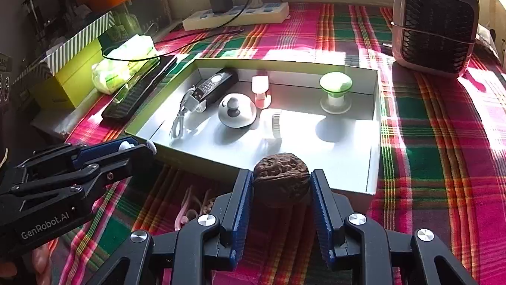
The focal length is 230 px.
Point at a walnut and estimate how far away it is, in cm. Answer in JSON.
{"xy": [281, 181], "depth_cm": 11.0}
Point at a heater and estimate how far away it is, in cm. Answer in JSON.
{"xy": [434, 36], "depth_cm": 22.3}
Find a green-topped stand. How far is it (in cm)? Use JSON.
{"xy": [335, 90], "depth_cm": 21.7}
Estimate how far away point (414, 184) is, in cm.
16.4
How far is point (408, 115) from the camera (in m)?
0.222
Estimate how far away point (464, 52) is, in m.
0.211
